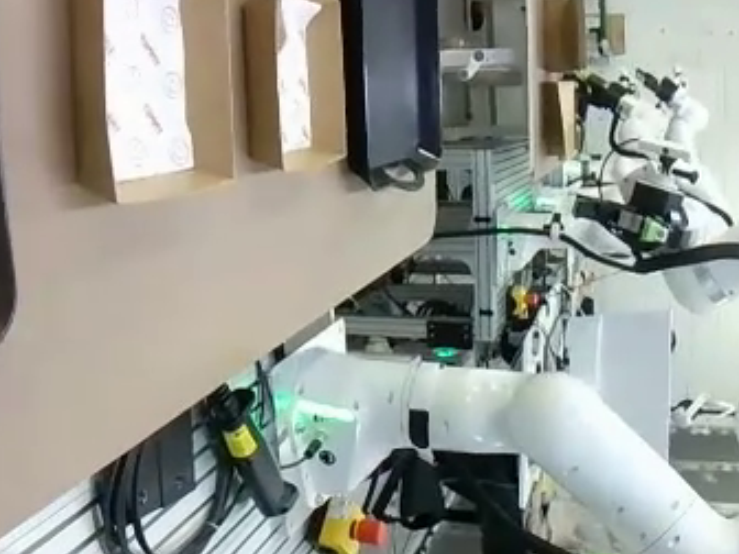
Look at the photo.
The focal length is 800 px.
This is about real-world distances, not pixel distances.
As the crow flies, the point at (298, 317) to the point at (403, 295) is 206.8 centimeters.
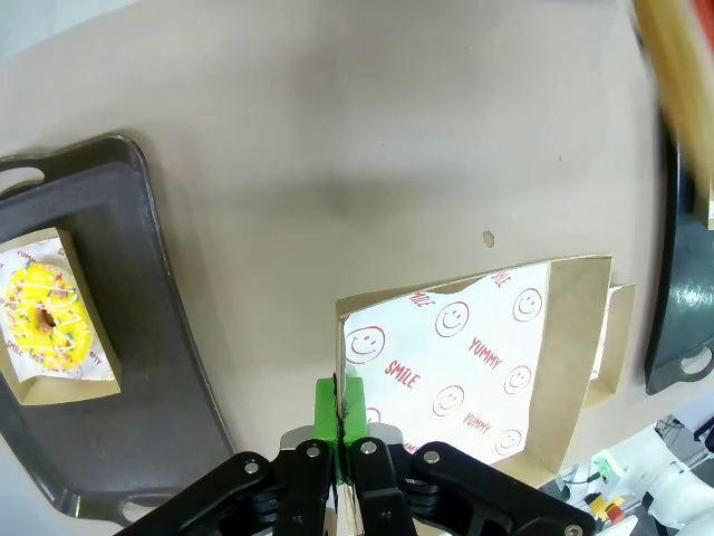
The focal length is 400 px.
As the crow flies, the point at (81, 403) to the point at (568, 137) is 53.1 centimeters.
